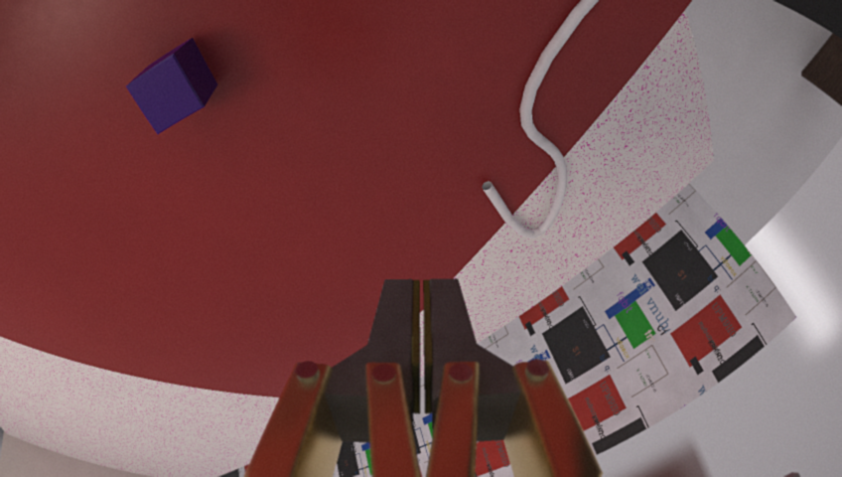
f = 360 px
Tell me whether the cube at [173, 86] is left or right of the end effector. From what I can see, left.
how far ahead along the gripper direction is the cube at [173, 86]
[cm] 4.3 centimeters more.
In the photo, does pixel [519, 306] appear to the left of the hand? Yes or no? No.
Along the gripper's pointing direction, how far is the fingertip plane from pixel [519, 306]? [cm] About 19.4 centimeters.
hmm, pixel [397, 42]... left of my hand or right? Left, that's it.
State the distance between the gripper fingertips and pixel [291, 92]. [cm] I estimate 11.5 centimeters.
